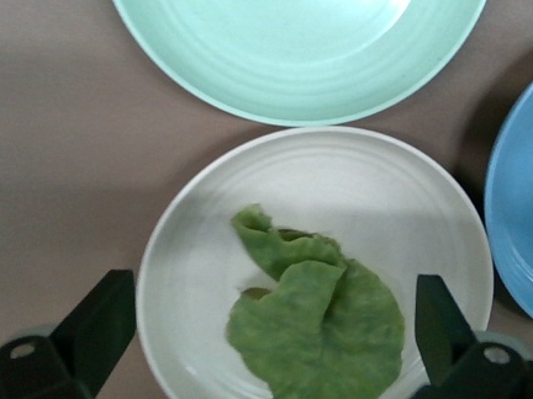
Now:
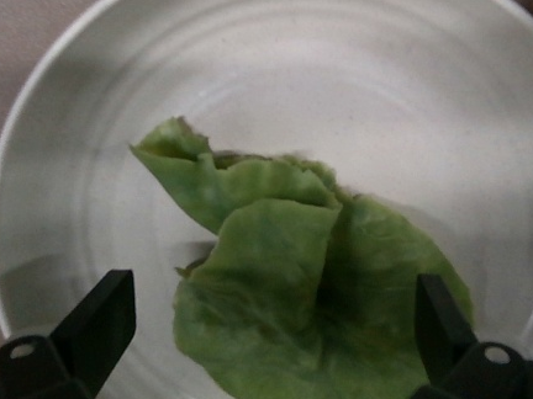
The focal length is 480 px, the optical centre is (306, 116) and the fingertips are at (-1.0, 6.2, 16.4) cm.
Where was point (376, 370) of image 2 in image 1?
[350, 361]
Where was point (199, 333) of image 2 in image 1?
[246, 333]
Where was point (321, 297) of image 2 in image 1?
[325, 316]
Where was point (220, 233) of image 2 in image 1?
[281, 277]
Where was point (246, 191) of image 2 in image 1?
[295, 253]
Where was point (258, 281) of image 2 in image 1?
[295, 306]
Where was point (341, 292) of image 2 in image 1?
[336, 314]
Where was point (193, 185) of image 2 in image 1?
[262, 245]
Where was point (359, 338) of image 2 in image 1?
[344, 341]
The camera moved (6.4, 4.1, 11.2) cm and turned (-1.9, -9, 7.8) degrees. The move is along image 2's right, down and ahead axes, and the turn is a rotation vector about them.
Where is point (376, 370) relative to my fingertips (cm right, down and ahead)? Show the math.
Match in image 1: (350, 361)
Lens distortion: small
Without the rotation = (350, 361) rotated by (1.9, 9, -7.8) degrees = (459, 335)
Shift in x = 459 - 376 = 83 px
Pixels from centre = 459 - 306 = 153 px
Depth = (focal length * move right - pixels from centre * move ahead) / shift = (480 * 6.4 - 153 * 11.2) / 83 = (3072 - 1713.6) / 83 = 1358.4 / 83 = 16.4 cm
Right of the camera = (x - centre x) * depth / focal length = (376 - 306) * 16.4 / 480 = 2.4 cm
Down from the camera = (y - centre y) * depth / focal length = (370 - 116) * 16.4 / 480 = 8.7 cm
From the fingertips = (right, down, depth) - fingertips = (2.4, 8.7, 16.4) - (-1.0, 6.2, 16.4) = (3.4, 2.5, 0.0) cm
Between the fingers? no
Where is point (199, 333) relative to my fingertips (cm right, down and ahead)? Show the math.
Match in image 1: (246, 333)
Lens distortion: small
Without the rotation = (246, 333) rotated by (1.9, 9, -7.8) degrees = (350, 315)
Shift in x = 350 - 199 = 151 px
Pixels from centre = 350 - 306 = 44 px
Depth = (focal length * move right - pixels from centre * move ahead) / shift = (480 * 6.4 - 44 * 11.2) / 151 = (3072 - 492.8) / 151 = 2579.2 / 151 = 17.1 cm
Right of the camera = (x - centre x) * depth / focal length = (199 - 306) * 17.1 / 480 = -3.8 cm
Down from the camera = (y - centre y) * depth / focal length = (333 - 116) * 17.1 / 480 = 7.7 cm
From the fingertips = (right, down, depth) - fingertips = (-3.8, 7.7, 17.1) - (-1.0, 6.2, 16.4) = (-2.8, 1.5, 0.7) cm
Between the fingers? maybe
